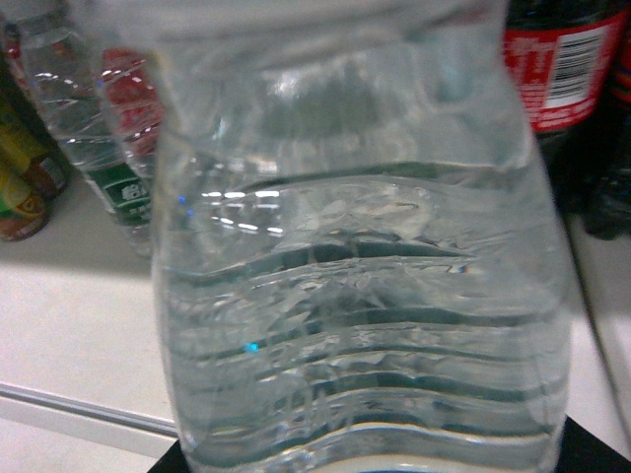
### please estimate depth for the surface at 163,440
Reply in plain English.
Approximately 256 mm.

### please estimate depth for the surface at 580,125
Reply in plain English.
Approximately 239 mm.

### please estimate depth for the surface at 68,335
Reply in plain English.
Approximately 326 mm.

